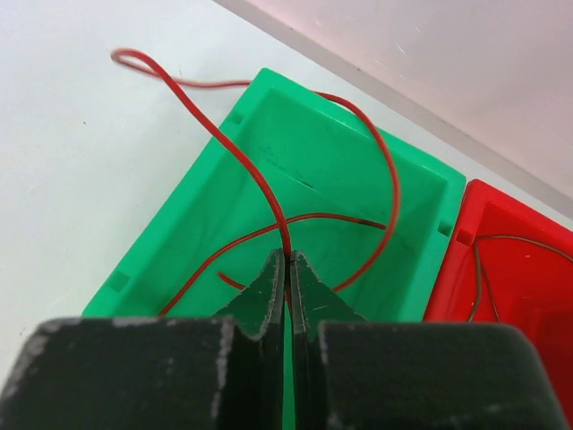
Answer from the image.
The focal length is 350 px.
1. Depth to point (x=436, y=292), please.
15 cm.
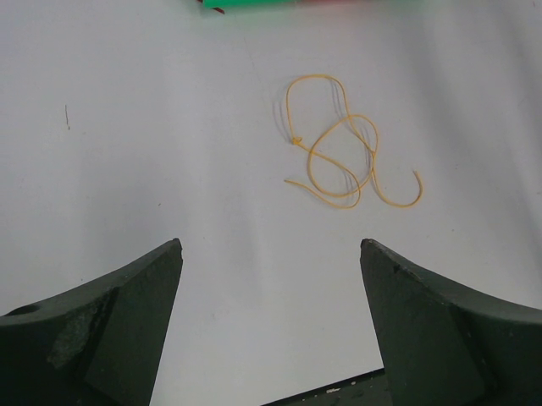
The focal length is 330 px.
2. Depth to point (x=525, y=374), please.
6 cm.
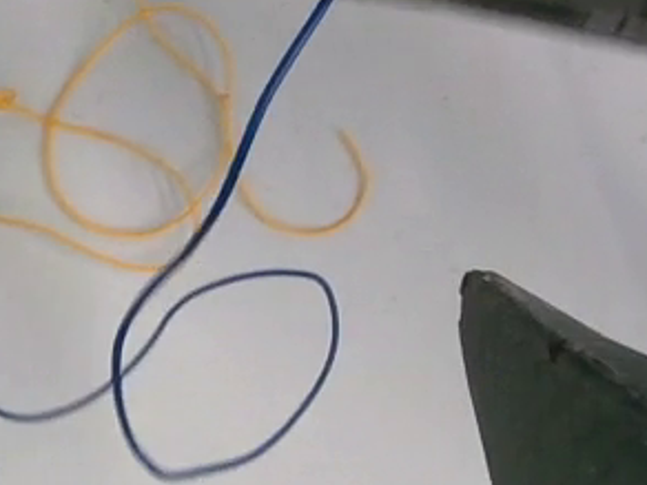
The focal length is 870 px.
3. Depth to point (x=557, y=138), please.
49 cm.
